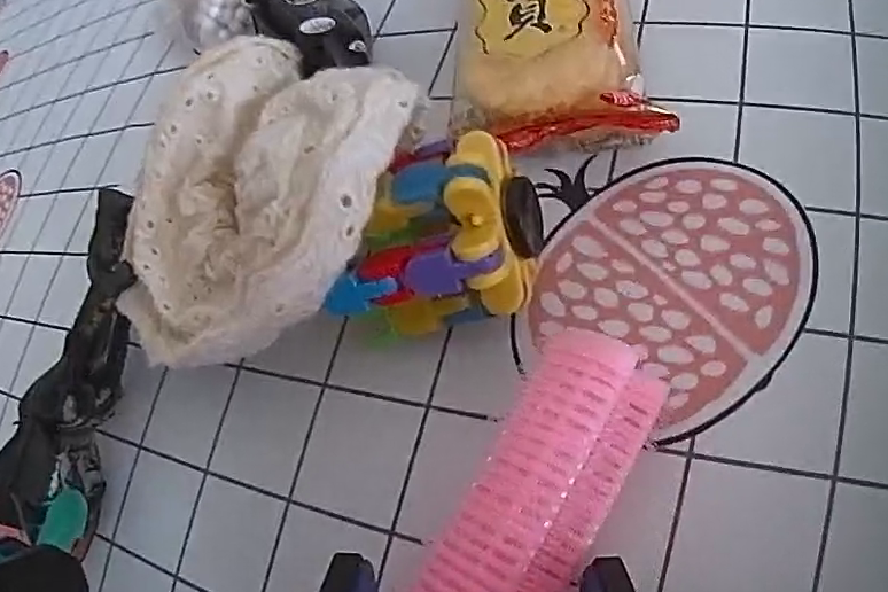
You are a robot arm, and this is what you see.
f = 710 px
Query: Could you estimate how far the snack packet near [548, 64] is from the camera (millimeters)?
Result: 145
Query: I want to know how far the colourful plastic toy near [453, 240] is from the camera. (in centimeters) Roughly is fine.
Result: 13
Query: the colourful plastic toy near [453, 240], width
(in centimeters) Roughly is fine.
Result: 3
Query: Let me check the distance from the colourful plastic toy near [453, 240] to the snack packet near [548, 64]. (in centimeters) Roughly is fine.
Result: 5
